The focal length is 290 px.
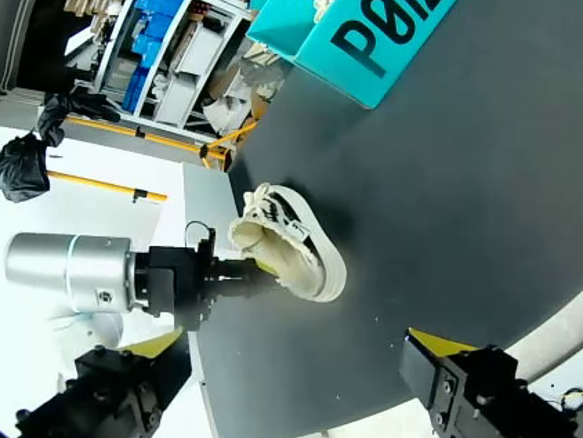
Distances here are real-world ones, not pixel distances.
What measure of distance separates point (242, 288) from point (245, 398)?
347 mm

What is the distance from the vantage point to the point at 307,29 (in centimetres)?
53.2

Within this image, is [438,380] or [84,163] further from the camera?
[84,163]

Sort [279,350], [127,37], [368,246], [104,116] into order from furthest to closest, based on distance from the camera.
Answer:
[127,37] > [104,116] > [279,350] > [368,246]

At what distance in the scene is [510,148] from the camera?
0.24 m

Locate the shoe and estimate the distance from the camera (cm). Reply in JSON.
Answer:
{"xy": [293, 254], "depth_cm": 40.0}

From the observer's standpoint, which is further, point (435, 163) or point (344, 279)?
point (344, 279)

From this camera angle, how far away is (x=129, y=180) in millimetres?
2098

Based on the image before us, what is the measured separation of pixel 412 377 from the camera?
0.10 m

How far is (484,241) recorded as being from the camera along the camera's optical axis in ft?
0.82

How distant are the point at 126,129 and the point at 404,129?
7.339 ft

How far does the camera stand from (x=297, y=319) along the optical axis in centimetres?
45.9

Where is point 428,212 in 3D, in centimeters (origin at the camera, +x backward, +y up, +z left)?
(-31.2, 0.9, -15.9)

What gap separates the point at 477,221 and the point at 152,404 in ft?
1.02

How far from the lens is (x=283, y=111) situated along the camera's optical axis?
2.055 ft

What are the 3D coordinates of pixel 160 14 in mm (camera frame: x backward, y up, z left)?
(-1563, 1491, 946)

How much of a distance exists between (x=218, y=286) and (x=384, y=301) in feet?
0.69

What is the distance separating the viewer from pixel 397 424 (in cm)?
96.5
